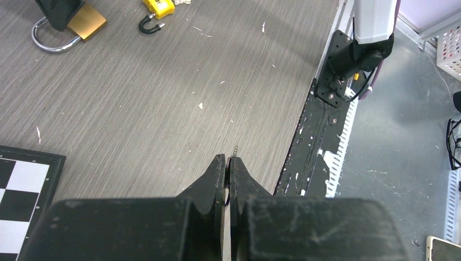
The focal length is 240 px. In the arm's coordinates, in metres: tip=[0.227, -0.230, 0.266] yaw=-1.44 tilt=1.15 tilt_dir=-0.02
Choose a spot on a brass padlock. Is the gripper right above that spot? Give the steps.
Brass padlock: at (87, 23)
Where the gripper would land: (179, 179)
Offset right in the picture ≈ -0.157 m
Offset up in the picture ≈ 0.237 m
Picture right, in the arm's axes = (cos(yaw), sin(yaw)) = (cos(-1.44), sin(-1.44)) = (0.130, -0.991)
Picture up, in the arm's axes = (-sin(yaw), cos(yaw)) = (0.991, 0.130)
Move = offset right × picture right + offset up × picture up = -0.157 × (0.130, -0.991) + 0.237 × (0.991, 0.130) = (0.214, 0.186) m
Target = tip + move = (0.227, -0.230) + (0.214, 0.186) = (0.441, -0.044) m
Distance to move = √(0.214² + 0.186²) = 0.284 m
Lined up (within 0.02 m)? 0.284 ≥ 0.02, so no
